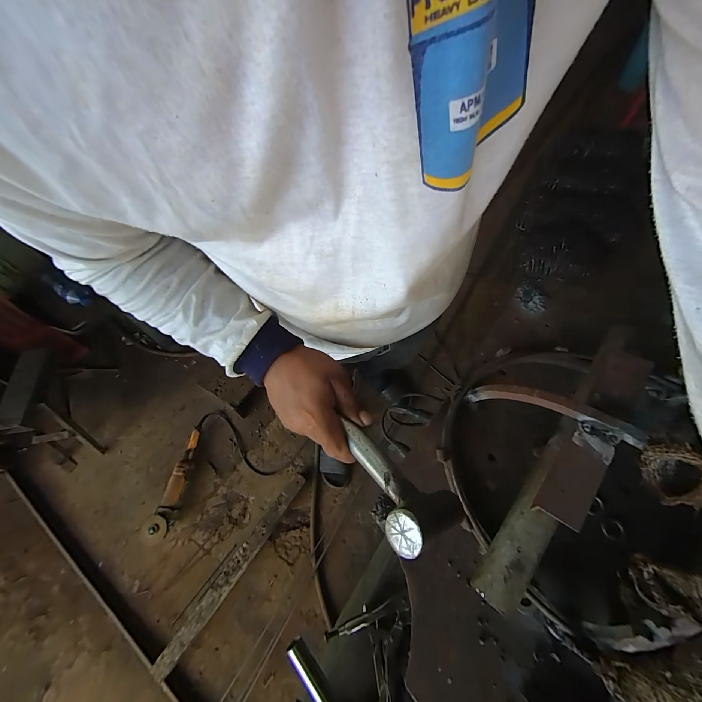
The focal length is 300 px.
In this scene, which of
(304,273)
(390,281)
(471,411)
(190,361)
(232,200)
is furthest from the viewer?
(190,361)

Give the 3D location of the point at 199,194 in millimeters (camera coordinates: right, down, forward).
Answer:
(-89, -92, 175)

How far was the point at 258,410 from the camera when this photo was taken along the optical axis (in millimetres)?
1190

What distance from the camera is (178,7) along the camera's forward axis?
4.48 inches

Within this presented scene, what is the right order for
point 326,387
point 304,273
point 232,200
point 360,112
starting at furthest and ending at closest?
point 326,387
point 304,273
point 232,200
point 360,112

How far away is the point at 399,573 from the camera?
1.747 feet

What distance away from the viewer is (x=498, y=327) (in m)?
0.363

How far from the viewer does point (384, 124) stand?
5.34 inches

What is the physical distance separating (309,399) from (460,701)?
0.269 meters

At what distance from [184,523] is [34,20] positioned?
4.063 ft

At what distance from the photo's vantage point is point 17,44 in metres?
0.117

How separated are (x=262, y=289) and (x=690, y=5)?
287 mm

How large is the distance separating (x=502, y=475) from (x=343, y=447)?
0.544 ft

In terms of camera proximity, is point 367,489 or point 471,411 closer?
point 471,411

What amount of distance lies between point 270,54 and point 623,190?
1905 millimetres

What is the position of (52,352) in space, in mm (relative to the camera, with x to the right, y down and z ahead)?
(-1098, 6, 1093)

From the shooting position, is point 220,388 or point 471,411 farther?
point 220,388

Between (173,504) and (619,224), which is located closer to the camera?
(173,504)

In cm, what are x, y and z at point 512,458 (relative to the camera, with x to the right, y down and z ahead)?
(16.8, 11.2, 30.9)

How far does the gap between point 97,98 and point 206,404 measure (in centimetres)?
120.3

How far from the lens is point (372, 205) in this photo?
183 mm

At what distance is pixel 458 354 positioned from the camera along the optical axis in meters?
1.233

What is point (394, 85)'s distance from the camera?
0.122 m
